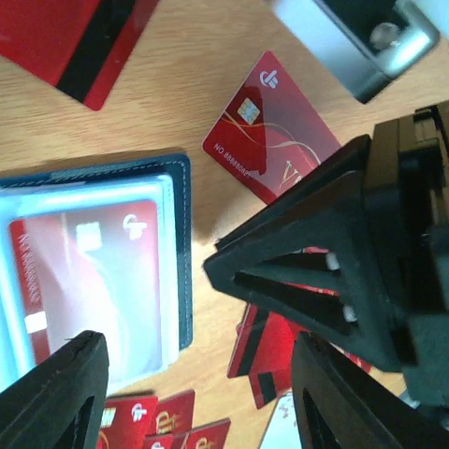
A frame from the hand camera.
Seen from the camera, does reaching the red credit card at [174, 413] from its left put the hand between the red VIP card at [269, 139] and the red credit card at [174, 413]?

no

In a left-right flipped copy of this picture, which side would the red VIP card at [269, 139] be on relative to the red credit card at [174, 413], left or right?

left

